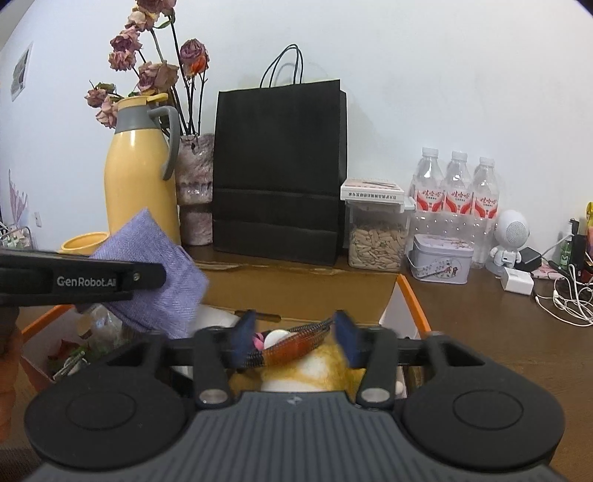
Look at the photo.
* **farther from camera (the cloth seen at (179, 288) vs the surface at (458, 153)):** The surface at (458, 153).
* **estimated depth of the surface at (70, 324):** 0.20 m.
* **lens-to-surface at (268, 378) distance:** 0.18 m.
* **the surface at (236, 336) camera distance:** 0.09 m.
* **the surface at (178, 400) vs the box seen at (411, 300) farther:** The box seen at (411, 300).
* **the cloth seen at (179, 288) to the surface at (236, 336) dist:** 0.12 m.
